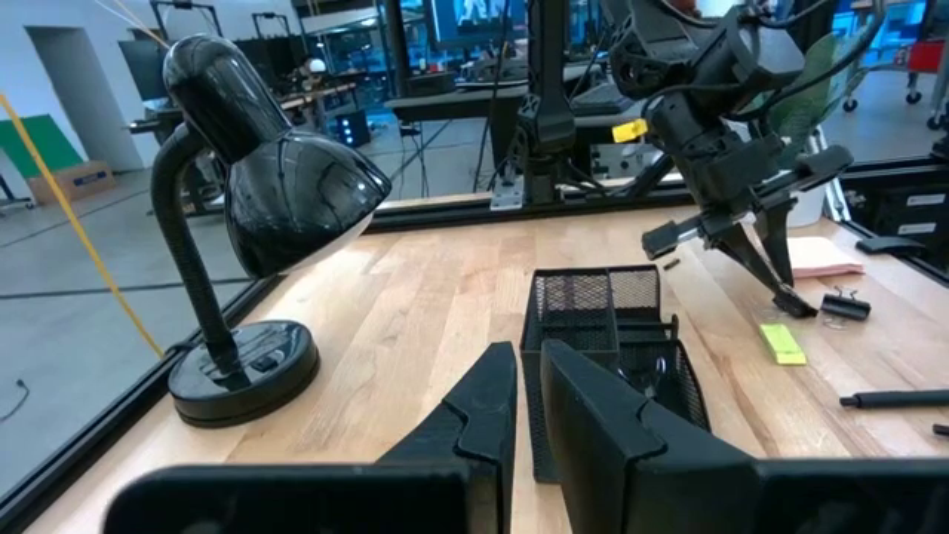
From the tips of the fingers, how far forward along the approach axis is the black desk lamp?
~9.5 inches.
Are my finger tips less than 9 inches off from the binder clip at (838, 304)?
No.
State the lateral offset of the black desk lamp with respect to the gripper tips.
Left 5.3 inches.
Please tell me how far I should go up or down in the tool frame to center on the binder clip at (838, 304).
Down 4.5 inches.
